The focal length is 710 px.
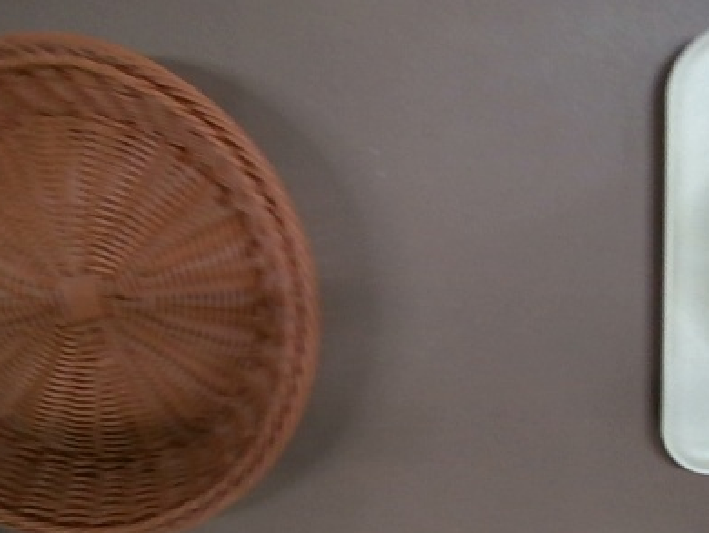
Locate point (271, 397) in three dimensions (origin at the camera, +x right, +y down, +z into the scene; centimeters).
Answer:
(-4.8, 7.6, 40.1)

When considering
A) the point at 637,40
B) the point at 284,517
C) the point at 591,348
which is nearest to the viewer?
the point at 637,40

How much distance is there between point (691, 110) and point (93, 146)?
34.6 cm

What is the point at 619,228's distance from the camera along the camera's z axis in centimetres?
42.4

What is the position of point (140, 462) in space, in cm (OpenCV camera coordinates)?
(-13.7, 12.6, 44.1)

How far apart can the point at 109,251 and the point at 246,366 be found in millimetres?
108

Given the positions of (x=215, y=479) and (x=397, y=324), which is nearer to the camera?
(x=215, y=479)

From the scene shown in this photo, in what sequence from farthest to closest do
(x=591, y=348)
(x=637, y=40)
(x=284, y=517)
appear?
(x=284, y=517)
(x=591, y=348)
(x=637, y=40)

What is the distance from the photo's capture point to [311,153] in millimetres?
429

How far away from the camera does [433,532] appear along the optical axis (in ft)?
1.508

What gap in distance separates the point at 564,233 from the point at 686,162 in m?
0.079

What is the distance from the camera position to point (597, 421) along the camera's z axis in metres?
0.441

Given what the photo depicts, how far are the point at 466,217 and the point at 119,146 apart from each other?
0.686 ft

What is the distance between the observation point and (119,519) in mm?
418

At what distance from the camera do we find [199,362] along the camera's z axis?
438 mm

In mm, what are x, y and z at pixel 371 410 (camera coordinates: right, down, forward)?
(11, 93, 450)

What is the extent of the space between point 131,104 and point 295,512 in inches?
10.82

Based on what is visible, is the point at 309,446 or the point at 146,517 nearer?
the point at 146,517

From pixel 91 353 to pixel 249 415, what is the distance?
11.2 centimetres

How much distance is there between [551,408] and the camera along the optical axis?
44.2 cm

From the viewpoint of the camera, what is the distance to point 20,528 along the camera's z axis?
0.416m

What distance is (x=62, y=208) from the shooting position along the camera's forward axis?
1.420ft
